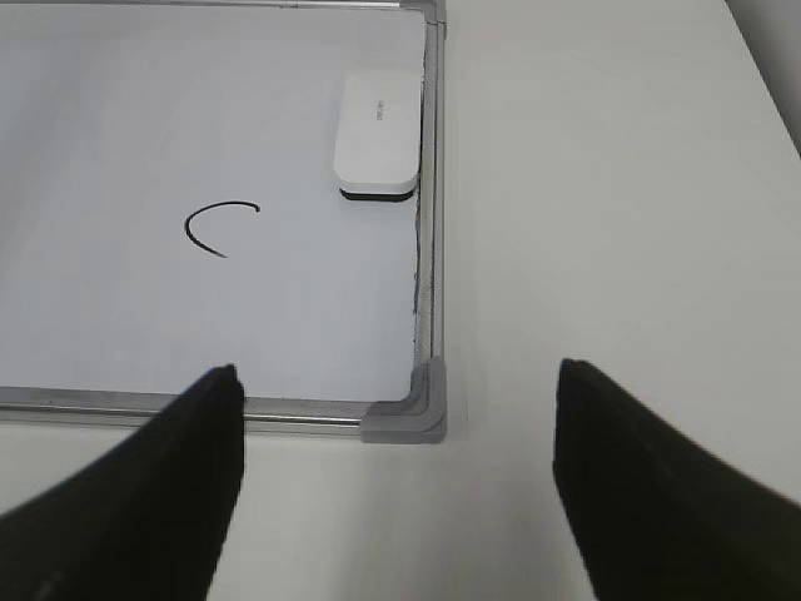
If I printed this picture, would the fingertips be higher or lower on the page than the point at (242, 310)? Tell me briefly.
In the picture, the fingertips appear lower than the point at (242, 310).
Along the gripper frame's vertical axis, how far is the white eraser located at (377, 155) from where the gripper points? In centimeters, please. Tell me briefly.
You'd move 3.1 centimeters down.
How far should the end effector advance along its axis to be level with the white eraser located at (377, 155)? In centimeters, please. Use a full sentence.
The fingertips would draw even with the white eraser located at (377, 155) after a forward move of 34.6 centimeters.
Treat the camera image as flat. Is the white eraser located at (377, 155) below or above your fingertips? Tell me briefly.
The white eraser located at (377, 155) appears above the fingertips in the camera image.
